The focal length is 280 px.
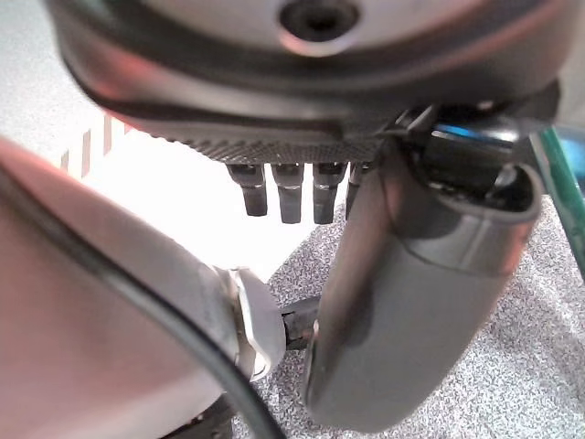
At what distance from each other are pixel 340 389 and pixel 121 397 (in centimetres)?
6.5

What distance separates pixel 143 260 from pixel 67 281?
3.2cm

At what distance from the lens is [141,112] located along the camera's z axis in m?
0.06

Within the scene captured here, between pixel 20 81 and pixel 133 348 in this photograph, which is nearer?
pixel 133 348

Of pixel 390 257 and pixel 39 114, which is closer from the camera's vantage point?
pixel 390 257

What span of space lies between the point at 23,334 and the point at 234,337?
0.11m

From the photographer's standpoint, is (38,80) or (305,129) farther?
(38,80)

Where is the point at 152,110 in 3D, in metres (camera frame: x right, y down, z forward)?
(-0.034, -0.027, 0.062)

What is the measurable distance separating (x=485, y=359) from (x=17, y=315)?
54.0 centimetres

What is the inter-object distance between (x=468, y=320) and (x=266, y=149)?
0.07m

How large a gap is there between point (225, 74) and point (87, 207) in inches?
2.58

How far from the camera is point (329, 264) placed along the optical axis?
48.2 centimetres

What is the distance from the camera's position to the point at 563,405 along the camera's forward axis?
0.41m

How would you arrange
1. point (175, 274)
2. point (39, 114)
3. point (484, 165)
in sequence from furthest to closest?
point (39, 114)
point (175, 274)
point (484, 165)

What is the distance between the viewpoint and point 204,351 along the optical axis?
0.09 metres

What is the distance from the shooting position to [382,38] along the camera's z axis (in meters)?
0.05

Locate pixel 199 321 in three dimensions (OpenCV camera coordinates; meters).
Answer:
(-0.049, 0.042, 0.129)

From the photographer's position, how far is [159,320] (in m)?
0.09

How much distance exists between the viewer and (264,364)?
0.617 feet

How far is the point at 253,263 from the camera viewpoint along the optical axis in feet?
1.61

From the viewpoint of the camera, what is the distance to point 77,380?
0.07 m

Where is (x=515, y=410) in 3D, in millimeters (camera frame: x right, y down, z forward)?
(313, 268, 414)

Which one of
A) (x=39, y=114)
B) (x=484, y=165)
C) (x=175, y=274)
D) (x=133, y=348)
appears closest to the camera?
(x=484, y=165)
